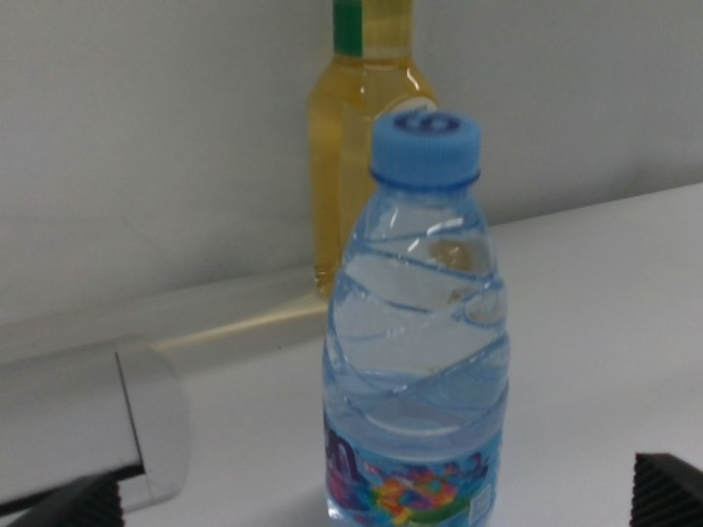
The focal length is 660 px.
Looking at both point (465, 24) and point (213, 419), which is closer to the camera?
point (213, 419)

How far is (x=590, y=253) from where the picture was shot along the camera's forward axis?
16.06 inches

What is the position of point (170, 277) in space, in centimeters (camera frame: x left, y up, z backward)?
(10.7, -0.8, -40.3)

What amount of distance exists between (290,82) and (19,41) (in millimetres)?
130

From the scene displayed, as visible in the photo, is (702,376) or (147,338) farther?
(147,338)

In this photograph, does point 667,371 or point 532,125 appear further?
point 532,125

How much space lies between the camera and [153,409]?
0.322 meters

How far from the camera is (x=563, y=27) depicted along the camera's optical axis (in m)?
0.435

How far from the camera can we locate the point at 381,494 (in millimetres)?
206

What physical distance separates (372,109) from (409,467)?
0.593 feet

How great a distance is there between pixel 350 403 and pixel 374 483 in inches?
1.08

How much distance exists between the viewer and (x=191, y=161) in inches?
14.61

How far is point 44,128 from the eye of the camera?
12.94 inches

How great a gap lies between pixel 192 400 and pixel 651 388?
21.9 centimetres

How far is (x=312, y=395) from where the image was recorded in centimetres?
32.1

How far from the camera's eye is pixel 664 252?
1.333 feet

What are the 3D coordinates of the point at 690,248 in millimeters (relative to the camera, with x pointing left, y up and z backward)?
(-216, 10, -410)

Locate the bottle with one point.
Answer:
(415, 322)
